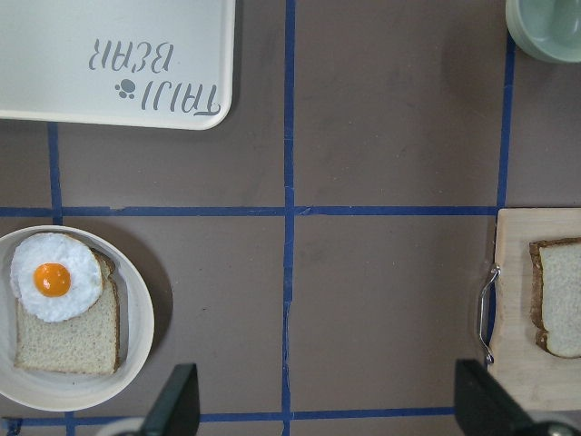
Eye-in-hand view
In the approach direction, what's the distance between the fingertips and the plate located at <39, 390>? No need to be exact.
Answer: 0.27 m
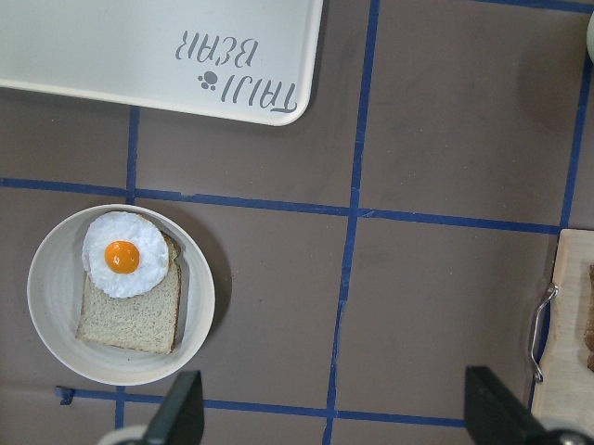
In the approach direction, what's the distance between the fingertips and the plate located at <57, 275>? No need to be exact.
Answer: 0.30 m
